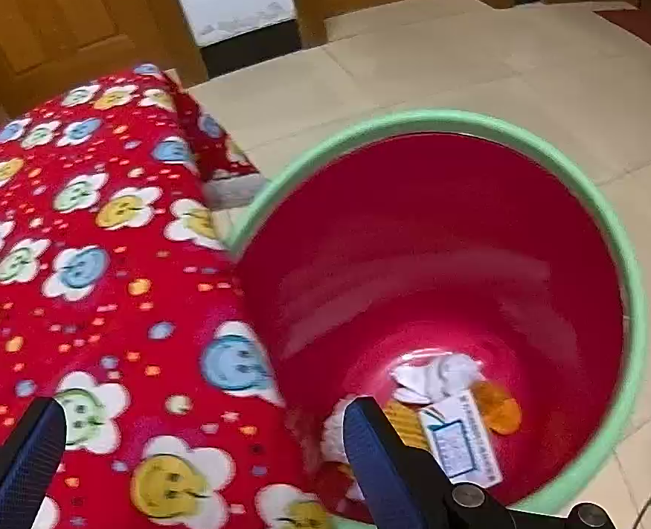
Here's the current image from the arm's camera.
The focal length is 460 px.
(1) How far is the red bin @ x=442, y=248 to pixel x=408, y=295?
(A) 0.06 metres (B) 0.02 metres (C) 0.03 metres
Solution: (A)
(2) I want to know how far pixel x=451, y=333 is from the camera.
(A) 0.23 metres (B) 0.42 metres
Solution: (B)
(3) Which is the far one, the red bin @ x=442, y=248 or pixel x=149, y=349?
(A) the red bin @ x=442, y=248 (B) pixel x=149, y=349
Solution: (A)
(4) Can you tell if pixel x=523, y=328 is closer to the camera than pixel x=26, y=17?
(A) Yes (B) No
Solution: (A)
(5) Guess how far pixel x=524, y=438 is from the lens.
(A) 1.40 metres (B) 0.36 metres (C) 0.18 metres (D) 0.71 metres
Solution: (B)
